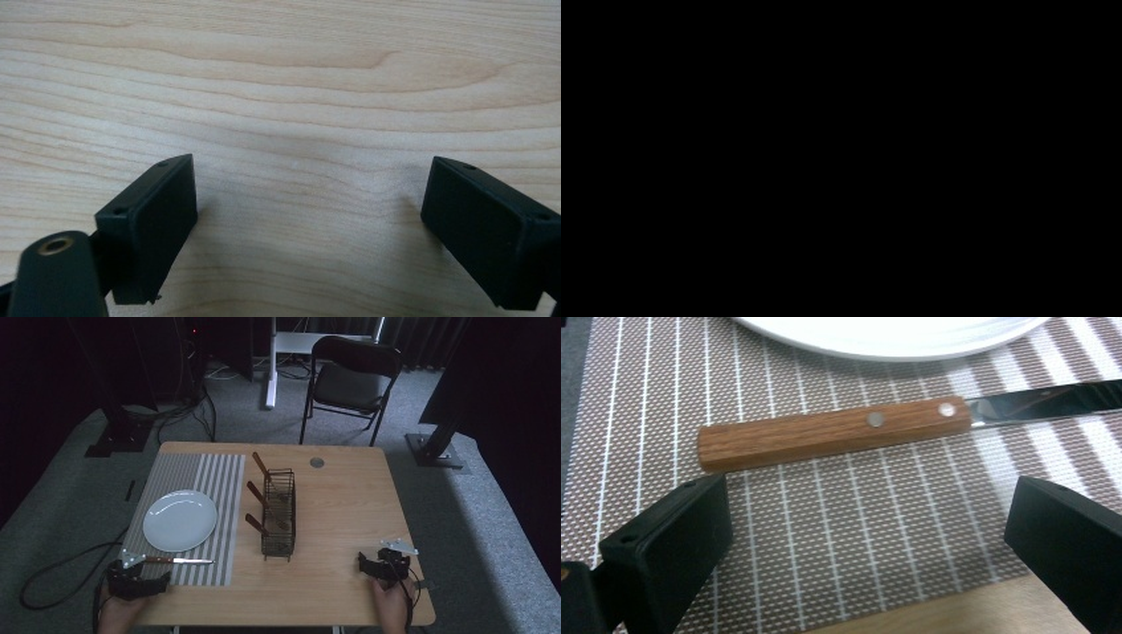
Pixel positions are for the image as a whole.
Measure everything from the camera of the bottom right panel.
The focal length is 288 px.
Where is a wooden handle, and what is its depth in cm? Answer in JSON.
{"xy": [826, 432], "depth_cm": 10.1}
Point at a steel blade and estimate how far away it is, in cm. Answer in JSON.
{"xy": [1050, 400], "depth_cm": 11.8}
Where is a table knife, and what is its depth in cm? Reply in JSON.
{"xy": [905, 422], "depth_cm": 10.4}
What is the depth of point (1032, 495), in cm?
7.6
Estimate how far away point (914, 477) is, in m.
0.107
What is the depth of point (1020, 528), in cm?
8.1
